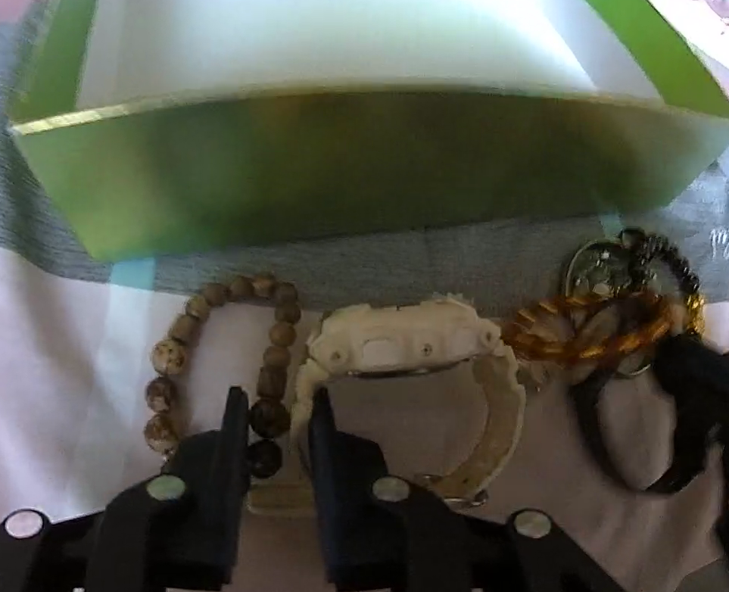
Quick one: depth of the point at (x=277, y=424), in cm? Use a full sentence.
The point at (x=277, y=424) sits 12.4 cm from the camera.
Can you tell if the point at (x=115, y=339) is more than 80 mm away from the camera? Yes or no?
Yes.
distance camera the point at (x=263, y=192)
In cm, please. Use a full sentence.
The camera sees the point at (x=263, y=192) at a depth of 12.8 cm.
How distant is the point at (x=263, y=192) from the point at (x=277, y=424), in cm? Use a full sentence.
Measured point to point, the point at (x=277, y=424) and the point at (x=263, y=192) are 6.6 cm apart.
